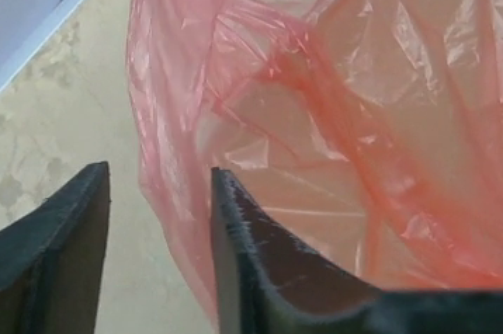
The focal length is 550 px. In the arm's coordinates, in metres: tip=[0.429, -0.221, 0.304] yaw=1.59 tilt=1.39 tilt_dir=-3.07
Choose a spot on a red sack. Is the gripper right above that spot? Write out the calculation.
Red sack: pixel (406, 75)
Where the gripper would land: (274, 324)
Offset right in the image ≈ 0.077 m
Offset up in the image ≈ 0.052 m
Image right, in the arm's axes = (cos(yaw), sin(yaw)) = (cos(1.59), sin(1.59)) = (-0.019, 1.000)
Image up, in the arm's axes = (-sin(yaw), cos(yaw)) = (-1.000, -0.019)
Move = offset right × image right + offset up × image up = 0.077 × (-0.019, 1.000) + 0.052 × (-1.000, -0.019) = (-0.053, 0.076) m
New position = tip + move = (0.429, -0.221) + (-0.053, 0.076) = (0.376, -0.145) m
Distance to move = √((-0.053)² + 0.076²) = 0.093 m
Lined up (within 0.02 m)? 0.093 ≥ 0.02, so no
